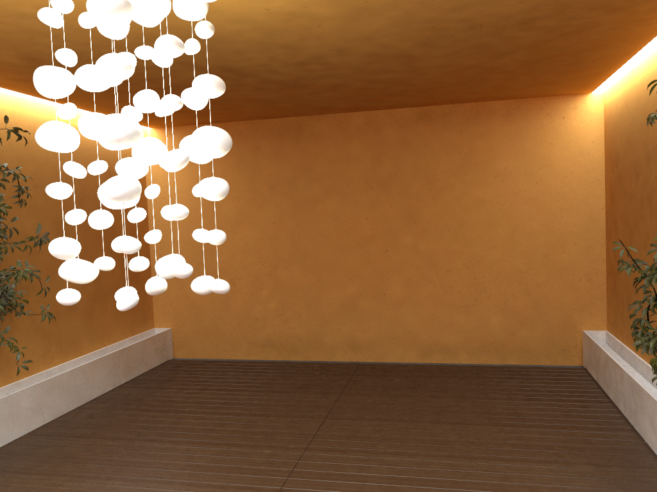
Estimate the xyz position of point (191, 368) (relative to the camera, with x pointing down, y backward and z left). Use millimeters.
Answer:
(1478, -6881, 1657)

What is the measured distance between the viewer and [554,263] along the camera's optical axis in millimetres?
6346

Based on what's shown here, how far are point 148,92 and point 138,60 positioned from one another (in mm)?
2121

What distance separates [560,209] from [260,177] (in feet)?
11.5

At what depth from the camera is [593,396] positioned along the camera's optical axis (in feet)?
17.3

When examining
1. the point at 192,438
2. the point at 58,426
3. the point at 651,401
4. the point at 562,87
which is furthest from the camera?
the point at 562,87

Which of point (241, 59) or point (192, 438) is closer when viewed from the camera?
point (241, 59)

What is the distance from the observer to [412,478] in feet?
12.4

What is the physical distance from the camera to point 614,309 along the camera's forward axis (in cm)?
593

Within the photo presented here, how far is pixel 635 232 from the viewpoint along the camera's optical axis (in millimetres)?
5173

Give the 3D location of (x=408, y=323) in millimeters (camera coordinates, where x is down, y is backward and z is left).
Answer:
(917, -6747, -947)

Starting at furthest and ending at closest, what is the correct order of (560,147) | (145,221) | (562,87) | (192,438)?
1. (145,221)
2. (560,147)
3. (562,87)
4. (192,438)

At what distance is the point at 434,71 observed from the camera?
4.93 metres

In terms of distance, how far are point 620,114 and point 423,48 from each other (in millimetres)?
2529

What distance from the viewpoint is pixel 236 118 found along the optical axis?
6829 mm

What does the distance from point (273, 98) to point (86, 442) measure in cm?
361

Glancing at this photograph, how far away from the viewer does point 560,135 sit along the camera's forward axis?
6255mm

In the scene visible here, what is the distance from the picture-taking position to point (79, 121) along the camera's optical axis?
89.7 inches

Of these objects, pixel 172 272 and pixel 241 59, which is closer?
pixel 172 272

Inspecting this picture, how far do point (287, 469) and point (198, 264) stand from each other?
382 centimetres

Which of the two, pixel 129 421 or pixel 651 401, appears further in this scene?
pixel 129 421

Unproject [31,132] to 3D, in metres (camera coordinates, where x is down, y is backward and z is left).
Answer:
(-1.08, -5.41, 2.82)

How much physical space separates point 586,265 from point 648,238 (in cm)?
150
